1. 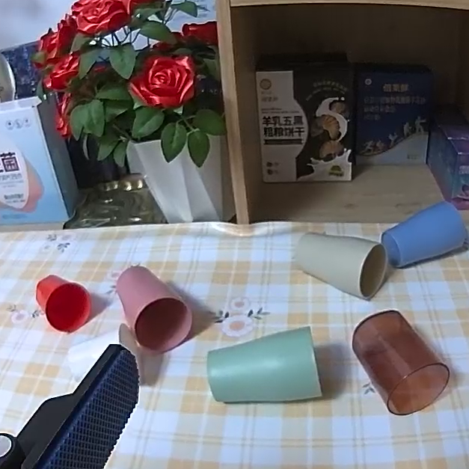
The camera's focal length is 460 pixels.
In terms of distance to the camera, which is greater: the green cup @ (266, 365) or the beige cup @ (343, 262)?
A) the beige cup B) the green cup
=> A
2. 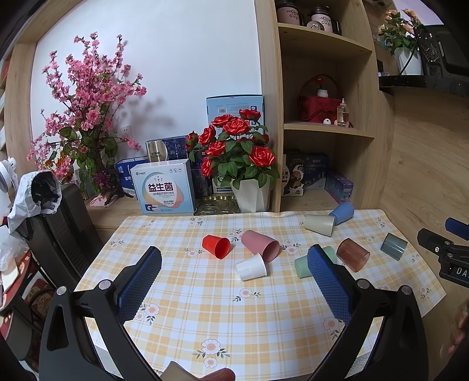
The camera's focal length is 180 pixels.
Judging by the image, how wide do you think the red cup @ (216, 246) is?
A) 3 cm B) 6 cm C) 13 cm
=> B
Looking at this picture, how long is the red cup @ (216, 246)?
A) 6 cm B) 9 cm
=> B
